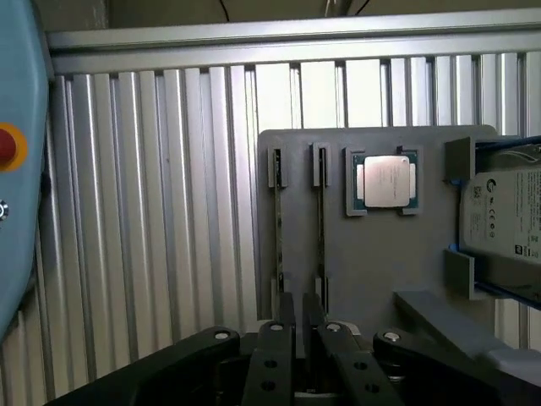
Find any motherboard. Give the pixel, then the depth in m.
I don't see the motherboard anywhere in the frame.

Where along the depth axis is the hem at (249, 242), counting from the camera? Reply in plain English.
No hem in view, so I can't say.

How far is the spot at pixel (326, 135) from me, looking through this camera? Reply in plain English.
The spot at pixel (326, 135) sits 0.288 m from the camera.

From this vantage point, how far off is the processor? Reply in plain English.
From where the picture was taken, the processor is about 0.275 m away.

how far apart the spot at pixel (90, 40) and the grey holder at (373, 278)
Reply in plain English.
The actual distance between the spot at pixel (90, 40) and the grey holder at (373, 278) is close to 0.325 m.

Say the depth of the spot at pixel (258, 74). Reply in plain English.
The z-distance from the camera to the spot at pixel (258, 74) is 0.293 m.

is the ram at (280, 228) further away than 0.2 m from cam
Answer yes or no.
yes

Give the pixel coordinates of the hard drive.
(507, 223)

